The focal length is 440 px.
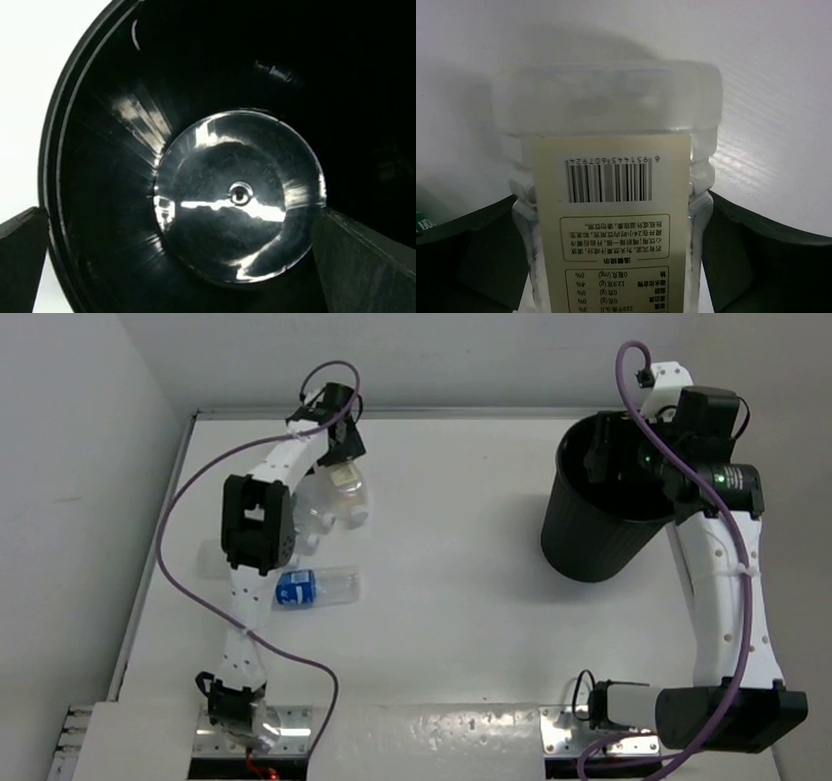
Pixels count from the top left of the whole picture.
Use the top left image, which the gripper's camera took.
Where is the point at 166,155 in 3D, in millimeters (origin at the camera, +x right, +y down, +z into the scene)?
(-43, -1, 445)

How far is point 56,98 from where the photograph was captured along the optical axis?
20.5 centimetres

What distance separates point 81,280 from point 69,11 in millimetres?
381

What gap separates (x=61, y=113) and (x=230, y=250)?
0.284 m

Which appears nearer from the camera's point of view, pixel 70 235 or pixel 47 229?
pixel 47 229

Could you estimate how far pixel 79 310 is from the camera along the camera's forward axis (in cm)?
18.8

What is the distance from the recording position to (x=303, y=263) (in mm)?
435

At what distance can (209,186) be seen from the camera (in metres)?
0.457

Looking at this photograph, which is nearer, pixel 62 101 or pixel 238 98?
pixel 62 101

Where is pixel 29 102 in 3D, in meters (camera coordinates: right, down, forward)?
(-0.198, -0.059, 0.475)

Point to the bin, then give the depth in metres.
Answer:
(290, 48), 0.314 metres

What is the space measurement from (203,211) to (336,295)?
0.329 meters

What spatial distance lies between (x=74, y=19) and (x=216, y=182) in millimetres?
246

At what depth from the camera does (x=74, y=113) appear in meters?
0.214

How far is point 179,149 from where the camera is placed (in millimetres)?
452

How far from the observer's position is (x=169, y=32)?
26.0cm

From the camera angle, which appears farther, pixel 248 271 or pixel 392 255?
pixel 248 271

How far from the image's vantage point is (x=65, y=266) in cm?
19.3
